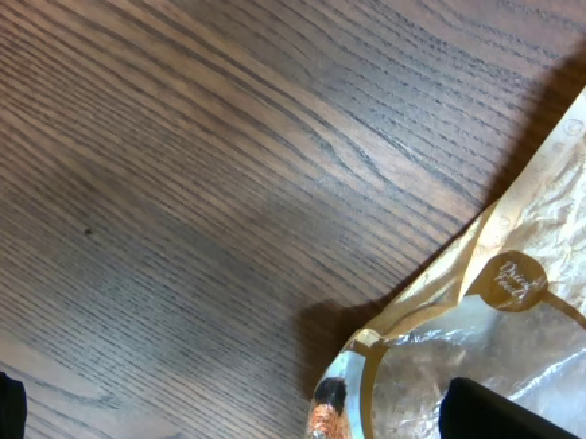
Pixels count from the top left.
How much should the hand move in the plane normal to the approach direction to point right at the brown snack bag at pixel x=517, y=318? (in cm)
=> 10.8 centimeters right / 2.3 centimeters down
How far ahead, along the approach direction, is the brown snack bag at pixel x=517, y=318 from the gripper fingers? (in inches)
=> 2.4 inches
